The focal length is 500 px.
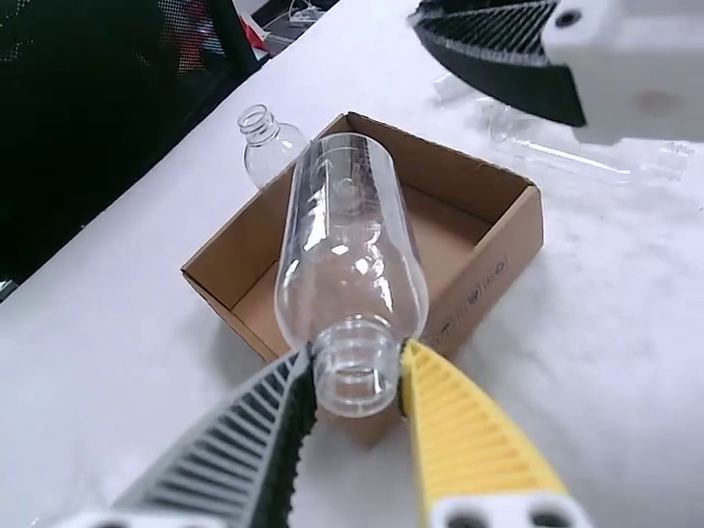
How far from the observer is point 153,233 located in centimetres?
46.5

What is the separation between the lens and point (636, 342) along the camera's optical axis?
25.7 centimetres

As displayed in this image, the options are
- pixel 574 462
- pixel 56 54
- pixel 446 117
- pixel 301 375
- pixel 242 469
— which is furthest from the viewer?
pixel 56 54

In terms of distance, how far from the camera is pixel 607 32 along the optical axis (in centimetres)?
10.5

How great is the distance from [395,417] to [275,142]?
0.17m

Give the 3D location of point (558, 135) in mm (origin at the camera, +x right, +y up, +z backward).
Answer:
(149, 94, -363)

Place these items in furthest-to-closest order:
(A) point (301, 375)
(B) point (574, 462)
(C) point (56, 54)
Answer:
(C) point (56, 54) → (B) point (574, 462) → (A) point (301, 375)

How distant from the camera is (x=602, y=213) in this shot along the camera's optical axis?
310mm

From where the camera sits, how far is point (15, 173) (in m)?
0.59

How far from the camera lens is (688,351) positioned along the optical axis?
246mm

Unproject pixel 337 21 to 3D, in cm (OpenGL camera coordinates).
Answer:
(-1.9, 29.6, -60.5)

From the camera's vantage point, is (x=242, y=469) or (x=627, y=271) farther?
(x=627, y=271)

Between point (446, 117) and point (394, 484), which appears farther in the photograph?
point (446, 117)

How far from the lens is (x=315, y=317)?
0.13 m

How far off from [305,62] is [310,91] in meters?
0.07

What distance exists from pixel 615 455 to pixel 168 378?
27.8cm

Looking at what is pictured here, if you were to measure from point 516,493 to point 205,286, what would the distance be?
0.955 feet

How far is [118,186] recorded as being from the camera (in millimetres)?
684

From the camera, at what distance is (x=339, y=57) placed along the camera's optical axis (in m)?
0.55

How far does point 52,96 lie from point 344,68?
0.33m

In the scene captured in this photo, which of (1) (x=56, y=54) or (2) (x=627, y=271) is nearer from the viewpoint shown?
(2) (x=627, y=271)

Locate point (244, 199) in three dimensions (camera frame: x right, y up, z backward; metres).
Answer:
(-0.098, 0.060, -0.449)

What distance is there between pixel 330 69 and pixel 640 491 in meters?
0.47
